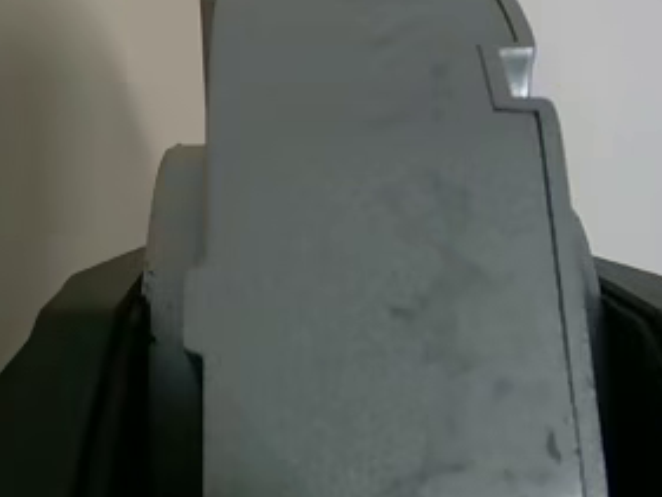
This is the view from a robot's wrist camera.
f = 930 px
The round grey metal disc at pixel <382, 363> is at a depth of 69 mm.
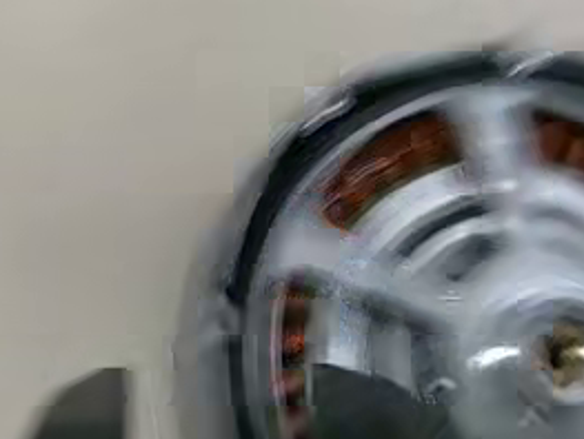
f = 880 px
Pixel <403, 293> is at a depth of 125 mm.
